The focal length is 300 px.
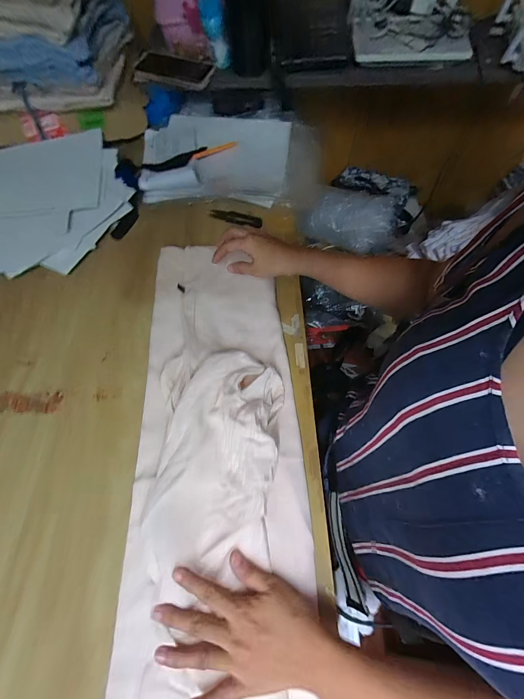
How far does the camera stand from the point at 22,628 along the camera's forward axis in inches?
12.20

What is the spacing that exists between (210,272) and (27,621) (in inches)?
18.67

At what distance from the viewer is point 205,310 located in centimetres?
43.9

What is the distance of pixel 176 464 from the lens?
1.072 ft

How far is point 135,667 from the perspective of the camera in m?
0.283

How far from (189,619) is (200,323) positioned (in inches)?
12.87

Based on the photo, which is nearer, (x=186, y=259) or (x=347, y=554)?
(x=347, y=554)

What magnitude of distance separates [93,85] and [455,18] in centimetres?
72.4

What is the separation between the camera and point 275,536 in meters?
0.319

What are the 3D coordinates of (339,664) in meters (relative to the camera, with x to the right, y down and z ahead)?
(0.063, 0.259, 0.244)

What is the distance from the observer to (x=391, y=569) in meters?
0.255

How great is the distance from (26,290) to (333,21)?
31.15 inches

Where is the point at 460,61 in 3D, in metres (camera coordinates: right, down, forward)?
(0.400, -0.582, 0.598)

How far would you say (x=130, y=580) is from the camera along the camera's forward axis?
1.002 ft

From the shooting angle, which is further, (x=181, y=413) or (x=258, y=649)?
(x=181, y=413)

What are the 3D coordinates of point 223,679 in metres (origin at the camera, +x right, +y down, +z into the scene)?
(-0.033, 0.289, 0.259)

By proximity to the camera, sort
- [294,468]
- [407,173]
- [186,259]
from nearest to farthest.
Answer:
[294,468]
[186,259]
[407,173]

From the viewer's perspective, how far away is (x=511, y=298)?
0.168 meters

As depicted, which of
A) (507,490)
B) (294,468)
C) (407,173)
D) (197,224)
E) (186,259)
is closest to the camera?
(507,490)

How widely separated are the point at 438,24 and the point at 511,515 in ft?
2.907

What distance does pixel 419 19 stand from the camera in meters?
0.598

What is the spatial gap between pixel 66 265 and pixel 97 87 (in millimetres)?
323

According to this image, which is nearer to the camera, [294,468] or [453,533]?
[453,533]
